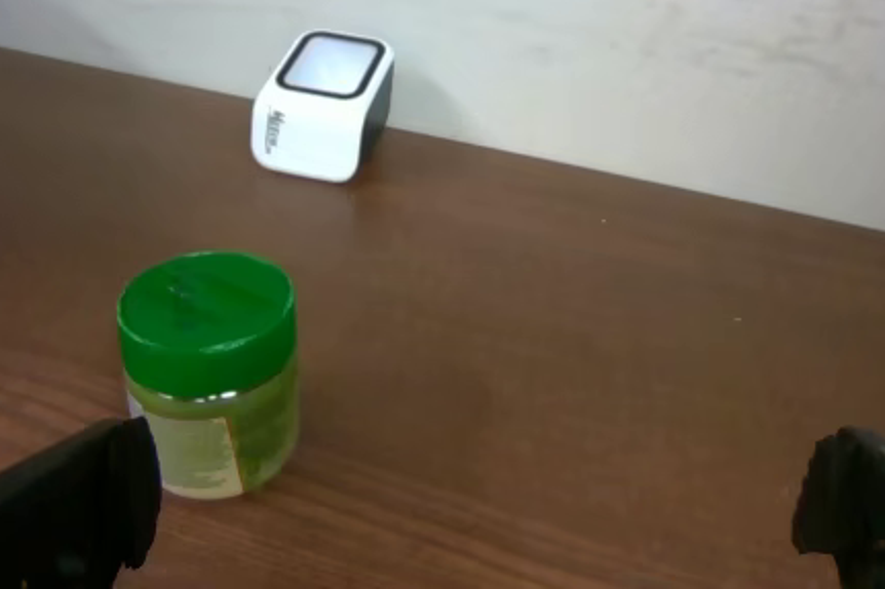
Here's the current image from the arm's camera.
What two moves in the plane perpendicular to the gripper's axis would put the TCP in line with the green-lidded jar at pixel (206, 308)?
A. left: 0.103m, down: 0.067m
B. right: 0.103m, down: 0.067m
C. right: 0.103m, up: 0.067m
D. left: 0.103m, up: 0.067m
A
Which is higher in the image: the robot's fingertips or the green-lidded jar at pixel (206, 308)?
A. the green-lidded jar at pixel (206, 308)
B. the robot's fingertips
A
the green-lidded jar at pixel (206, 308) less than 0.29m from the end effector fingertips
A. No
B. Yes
B
